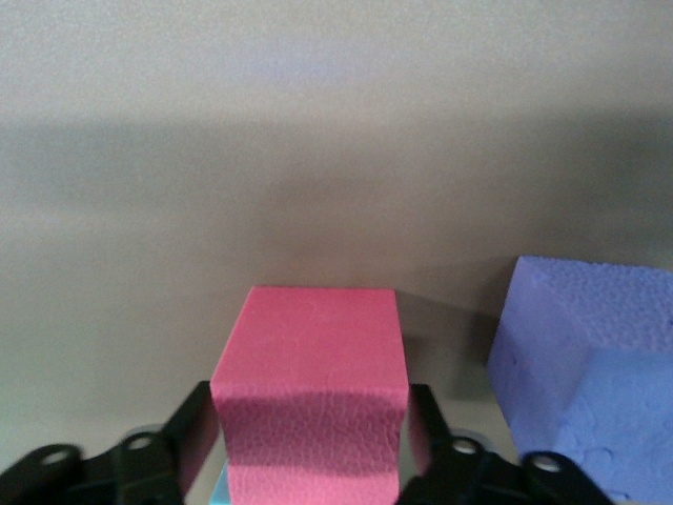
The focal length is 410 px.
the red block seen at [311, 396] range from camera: 122 millimetres
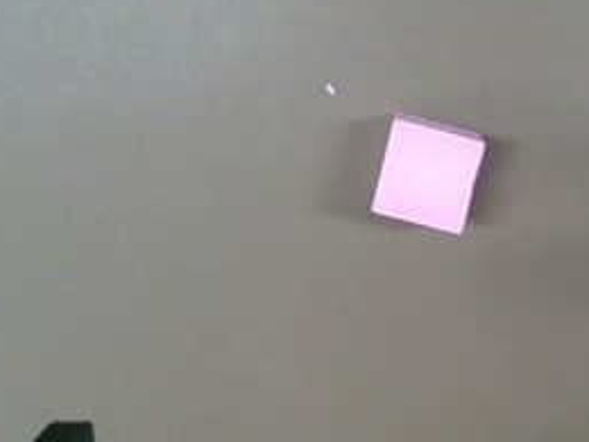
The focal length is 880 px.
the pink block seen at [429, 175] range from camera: 556 millimetres
